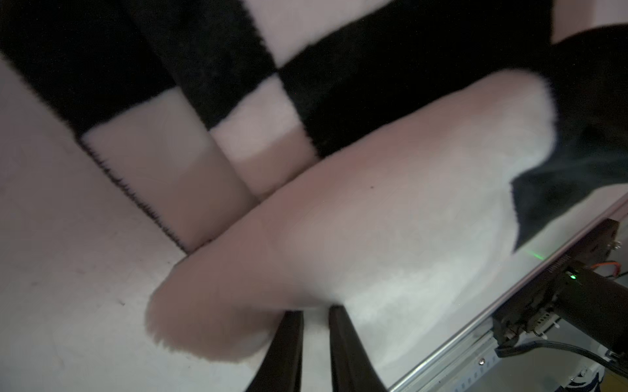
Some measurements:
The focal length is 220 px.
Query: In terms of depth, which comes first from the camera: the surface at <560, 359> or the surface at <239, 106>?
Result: surface at <239, 106>
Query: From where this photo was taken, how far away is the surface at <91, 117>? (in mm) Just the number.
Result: 78
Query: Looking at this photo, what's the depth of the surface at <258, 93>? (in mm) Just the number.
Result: 85
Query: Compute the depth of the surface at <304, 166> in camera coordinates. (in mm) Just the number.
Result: 101
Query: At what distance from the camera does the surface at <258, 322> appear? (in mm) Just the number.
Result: 88
